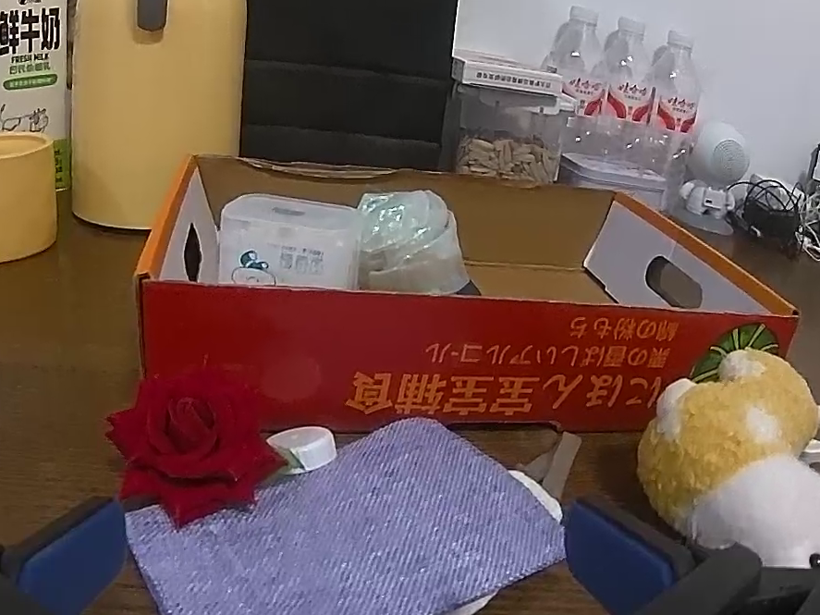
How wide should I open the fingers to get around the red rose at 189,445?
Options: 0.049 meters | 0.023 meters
0.049 meters
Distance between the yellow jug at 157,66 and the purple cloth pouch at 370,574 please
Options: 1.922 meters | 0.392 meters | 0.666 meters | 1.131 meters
0.392 meters
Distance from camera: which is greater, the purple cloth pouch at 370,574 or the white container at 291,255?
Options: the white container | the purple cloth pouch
the white container
